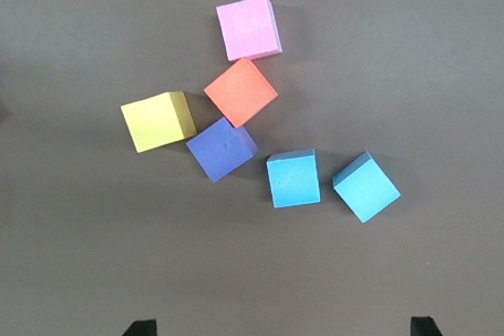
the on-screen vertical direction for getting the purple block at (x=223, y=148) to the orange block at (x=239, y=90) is up
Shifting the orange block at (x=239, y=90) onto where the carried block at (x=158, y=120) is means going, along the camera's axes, 10.0 centimetres left, 3.5 centimetres down and 0.8 centimetres forward.
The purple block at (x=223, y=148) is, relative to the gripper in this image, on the left.
